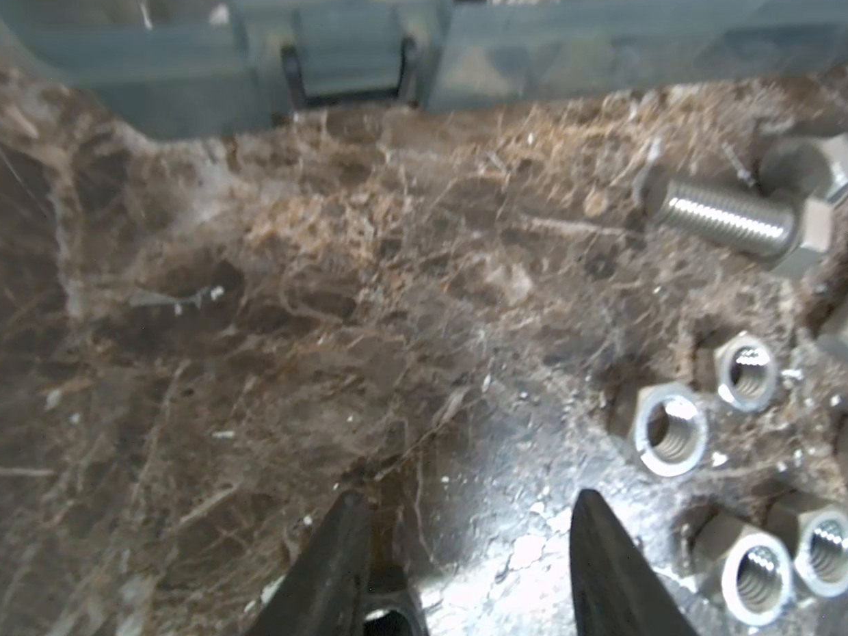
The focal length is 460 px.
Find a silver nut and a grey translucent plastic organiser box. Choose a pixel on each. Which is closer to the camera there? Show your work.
Silver nut: at (740, 556), depth: about 13.0 cm
Grey translucent plastic organiser box: at (206, 57), depth: about 7.9 cm
Depths: 7.9 < 13.0
Closer: grey translucent plastic organiser box
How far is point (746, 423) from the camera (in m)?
0.15
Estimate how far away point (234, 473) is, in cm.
11.2
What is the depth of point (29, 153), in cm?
10.9
